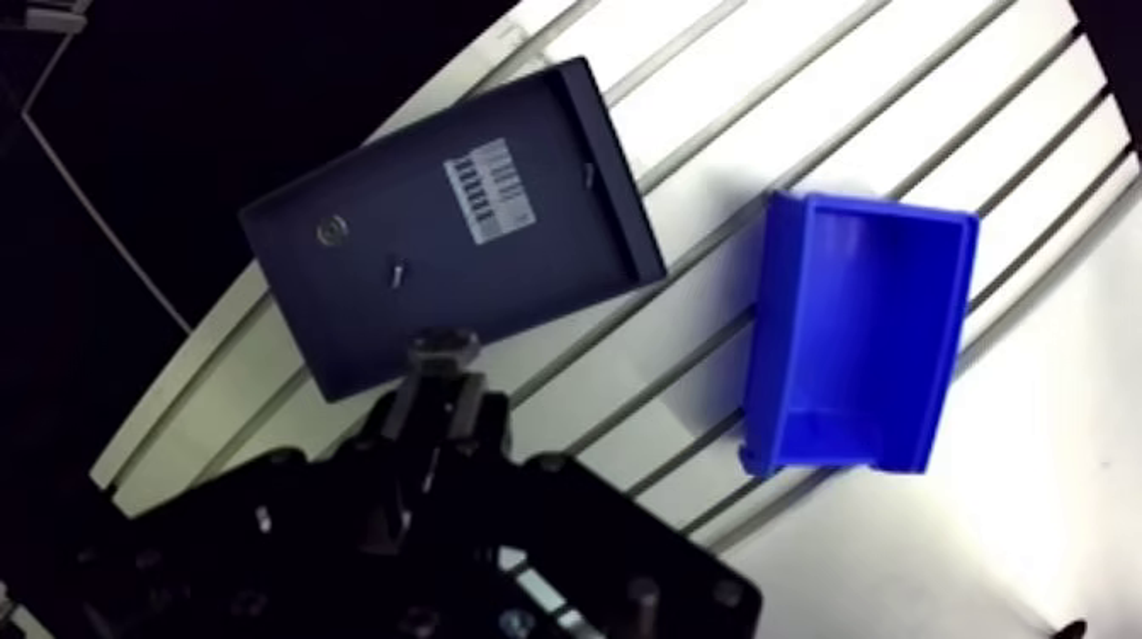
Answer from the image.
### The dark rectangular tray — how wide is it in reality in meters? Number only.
0.128

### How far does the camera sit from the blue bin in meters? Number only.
0.366

